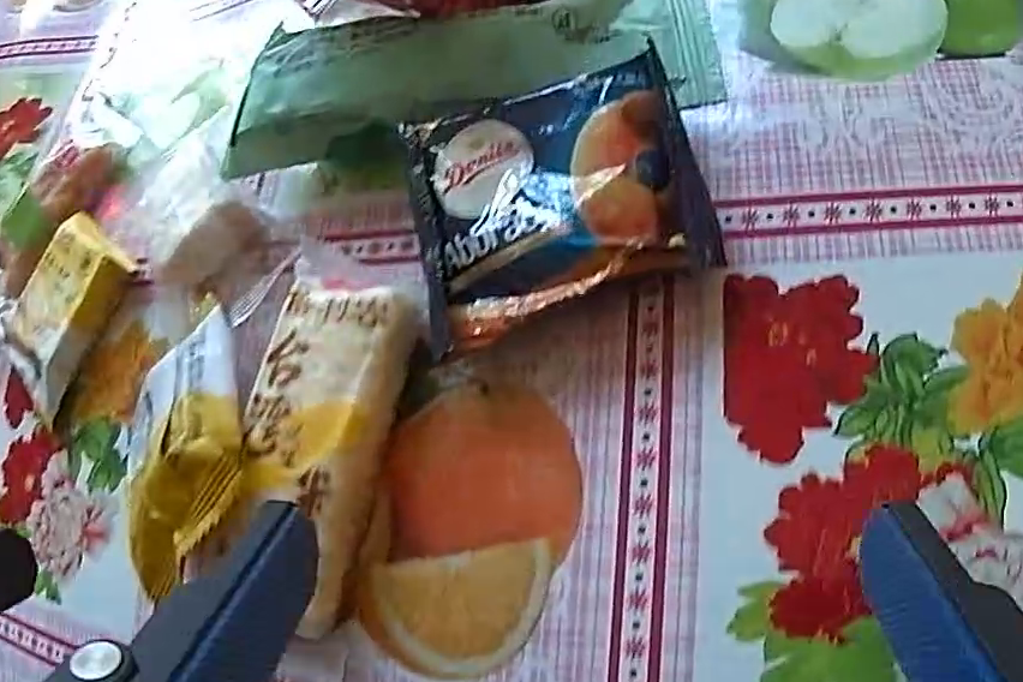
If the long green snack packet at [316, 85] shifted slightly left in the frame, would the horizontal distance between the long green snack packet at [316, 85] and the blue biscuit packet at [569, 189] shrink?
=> No
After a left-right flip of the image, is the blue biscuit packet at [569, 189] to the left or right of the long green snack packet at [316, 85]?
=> Left
